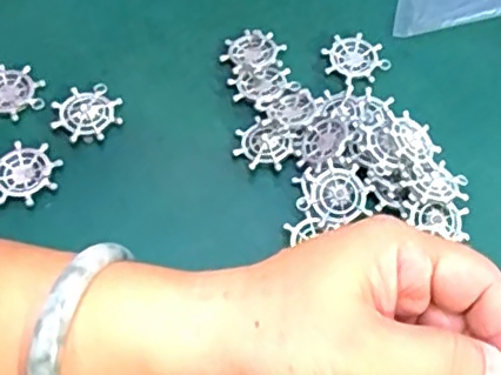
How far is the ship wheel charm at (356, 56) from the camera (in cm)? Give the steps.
Opposite edges: (325, 68), (390, 67)
Real span: about 3.5 cm
Span in pixels = sqrt((390 - 325)^2 + (68 - 67)^2) = 65 px
Focal length: about 680 px
Depth = focal length * real span / span in pixels = 680 * 3.5 / 65 = 36.6 cm
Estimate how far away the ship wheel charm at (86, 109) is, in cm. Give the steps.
Opposite edges: (50, 123), (122, 123)
Real span: about 3.5 cm
Span in pixels = 122 - 50 = 72 px
Depth = focal length * real span / span in pixels = 680 * 3.5 / 72 = 33.1 cm
